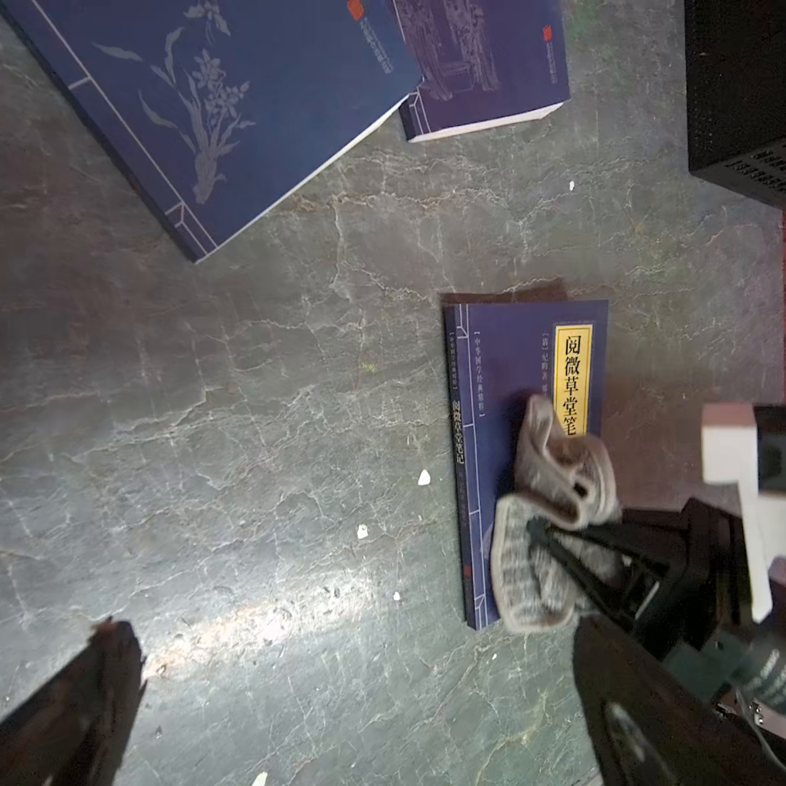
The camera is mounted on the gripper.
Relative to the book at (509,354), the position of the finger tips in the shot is lower.
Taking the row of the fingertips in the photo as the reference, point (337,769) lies below it.
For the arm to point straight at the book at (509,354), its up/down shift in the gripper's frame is 2.1 cm down.
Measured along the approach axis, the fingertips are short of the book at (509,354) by 20.0 cm.
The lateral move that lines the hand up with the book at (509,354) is 9.8 cm right.
